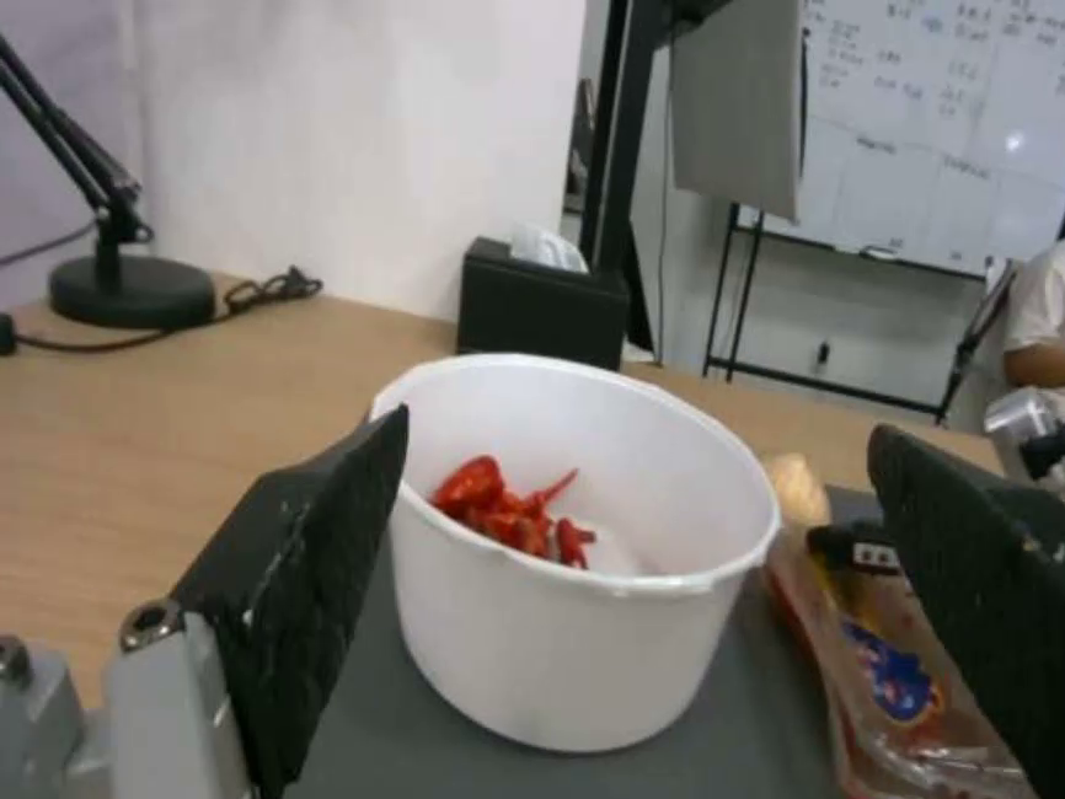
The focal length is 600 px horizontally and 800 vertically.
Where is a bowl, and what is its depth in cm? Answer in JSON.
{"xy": [563, 659], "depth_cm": 25.6}
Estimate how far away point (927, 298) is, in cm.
309.7
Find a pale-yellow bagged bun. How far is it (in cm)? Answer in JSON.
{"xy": [806, 508], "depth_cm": 47.1}
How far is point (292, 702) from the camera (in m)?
0.085
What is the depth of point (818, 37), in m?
2.586
